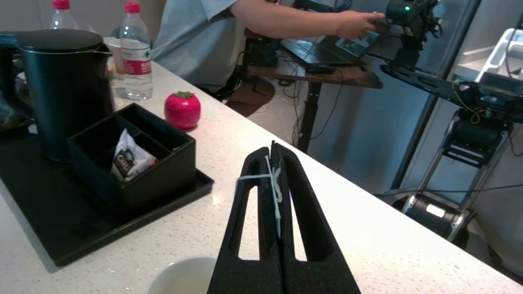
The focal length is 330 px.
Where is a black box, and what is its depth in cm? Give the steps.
Pixel: (167, 180)
Opposite edges: (88, 185), (185, 134)
Size in the image = √((185 − 88)² + (185 − 134)²) = 110 px
True size ≈ 16.1 cm
Depth = focal length × true size ÷ size in the image = 330 × 16.1 ÷ 110 = 48.3 cm
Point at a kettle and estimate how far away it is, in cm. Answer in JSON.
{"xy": [65, 54], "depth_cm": 45.5}
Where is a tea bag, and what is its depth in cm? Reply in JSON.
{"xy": [133, 161], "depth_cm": 43.6}
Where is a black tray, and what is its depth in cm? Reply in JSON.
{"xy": [76, 224], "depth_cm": 42.8}
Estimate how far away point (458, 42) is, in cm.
129.9
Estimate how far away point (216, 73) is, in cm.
131.4
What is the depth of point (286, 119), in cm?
188.1
